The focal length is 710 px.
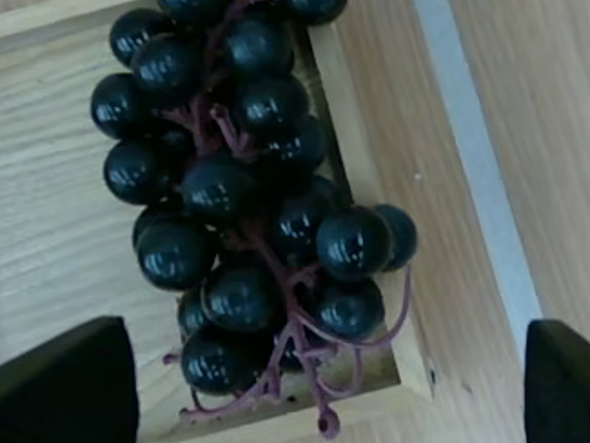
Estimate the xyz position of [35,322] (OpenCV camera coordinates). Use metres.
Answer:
(-0.088, 0.034, 0.265)

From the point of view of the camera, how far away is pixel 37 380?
9.7 centimetres

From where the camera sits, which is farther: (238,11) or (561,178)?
(561,178)

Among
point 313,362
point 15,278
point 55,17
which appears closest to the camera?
point 313,362

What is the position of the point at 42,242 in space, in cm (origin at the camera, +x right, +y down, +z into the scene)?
(-8.7, 0.7, 26.4)

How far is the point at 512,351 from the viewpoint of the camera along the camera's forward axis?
24.1 centimetres

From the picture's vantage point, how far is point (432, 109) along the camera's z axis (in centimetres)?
24.3

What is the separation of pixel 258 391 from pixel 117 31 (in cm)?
11.7

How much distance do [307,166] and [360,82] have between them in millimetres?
46

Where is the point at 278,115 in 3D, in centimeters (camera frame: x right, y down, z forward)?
(-0.4, -3.0, 20.2)

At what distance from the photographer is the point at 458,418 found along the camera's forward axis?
0.245m

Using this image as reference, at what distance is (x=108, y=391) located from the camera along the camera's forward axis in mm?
116

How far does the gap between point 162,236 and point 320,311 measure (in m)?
0.047

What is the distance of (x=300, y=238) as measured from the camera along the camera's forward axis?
8.13 inches

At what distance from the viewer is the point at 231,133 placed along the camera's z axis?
0.217 m

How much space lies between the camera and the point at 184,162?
22.1cm

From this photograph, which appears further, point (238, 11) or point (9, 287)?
point (9, 287)

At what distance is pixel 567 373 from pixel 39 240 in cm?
21.2

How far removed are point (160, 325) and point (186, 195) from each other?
70mm

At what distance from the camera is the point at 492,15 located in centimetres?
23.8

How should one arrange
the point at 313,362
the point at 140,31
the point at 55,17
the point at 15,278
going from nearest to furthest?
the point at 313,362 → the point at 140,31 → the point at 55,17 → the point at 15,278

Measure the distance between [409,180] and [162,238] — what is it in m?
0.091

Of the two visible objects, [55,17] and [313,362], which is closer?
[313,362]
